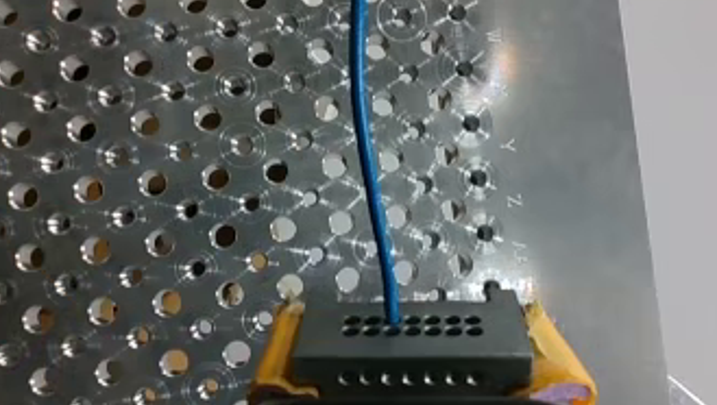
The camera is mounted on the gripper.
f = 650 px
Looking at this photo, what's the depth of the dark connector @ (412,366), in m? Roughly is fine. Roughly 0.11 metres
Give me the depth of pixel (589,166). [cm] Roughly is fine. Roughly 24 centimetres
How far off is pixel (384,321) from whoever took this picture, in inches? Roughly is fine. Roughly 5 inches
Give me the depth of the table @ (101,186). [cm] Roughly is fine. Roughly 22 centimetres
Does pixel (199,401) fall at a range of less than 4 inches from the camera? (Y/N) N
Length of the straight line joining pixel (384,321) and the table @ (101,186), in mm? Roughly 138 millimetres
